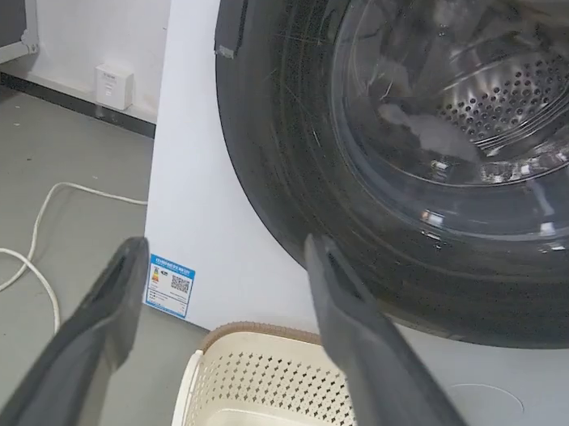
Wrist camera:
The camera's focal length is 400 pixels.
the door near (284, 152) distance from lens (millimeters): 377
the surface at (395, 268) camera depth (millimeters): 407
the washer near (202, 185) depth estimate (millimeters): 451
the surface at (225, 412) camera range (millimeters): 524
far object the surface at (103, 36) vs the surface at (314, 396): surface at (103, 36)
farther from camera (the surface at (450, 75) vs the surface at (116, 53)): surface at (116, 53)
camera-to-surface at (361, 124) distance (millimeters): 404
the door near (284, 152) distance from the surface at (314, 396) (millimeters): 346
